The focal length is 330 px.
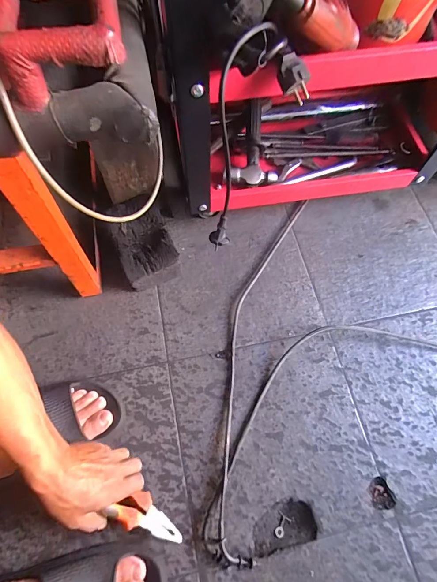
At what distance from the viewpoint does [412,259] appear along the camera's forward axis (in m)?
0.670

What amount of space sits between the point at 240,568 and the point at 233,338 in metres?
0.334

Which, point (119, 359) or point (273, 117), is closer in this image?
point (119, 359)

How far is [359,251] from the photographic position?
0.681 m

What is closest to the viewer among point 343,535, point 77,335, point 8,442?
point 8,442

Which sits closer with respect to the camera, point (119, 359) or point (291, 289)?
point (119, 359)

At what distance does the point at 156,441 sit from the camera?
529mm

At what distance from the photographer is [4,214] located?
2.257 ft

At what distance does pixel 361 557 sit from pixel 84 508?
0.394 metres

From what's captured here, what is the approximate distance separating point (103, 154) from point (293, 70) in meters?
0.327

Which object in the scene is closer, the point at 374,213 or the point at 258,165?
the point at 258,165

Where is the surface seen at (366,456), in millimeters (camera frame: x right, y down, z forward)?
(238, 266, 526)

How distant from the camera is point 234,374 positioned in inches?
22.52

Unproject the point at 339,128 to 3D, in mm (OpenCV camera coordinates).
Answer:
(258, -346, 697)

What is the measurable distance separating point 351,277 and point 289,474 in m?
0.378

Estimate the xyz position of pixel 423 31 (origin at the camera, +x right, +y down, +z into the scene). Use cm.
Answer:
(29.5, -37.3, 47.1)

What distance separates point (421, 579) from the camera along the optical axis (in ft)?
1.526

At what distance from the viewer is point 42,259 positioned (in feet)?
1.631

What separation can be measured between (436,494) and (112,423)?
51.6 cm

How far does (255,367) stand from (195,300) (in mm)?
167

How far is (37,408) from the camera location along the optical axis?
371 millimetres

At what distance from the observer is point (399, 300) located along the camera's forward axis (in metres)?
0.635

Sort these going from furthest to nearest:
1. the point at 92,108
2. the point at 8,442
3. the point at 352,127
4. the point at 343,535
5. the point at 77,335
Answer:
the point at 352,127, the point at 77,335, the point at 343,535, the point at 8,442, the point at 92,108
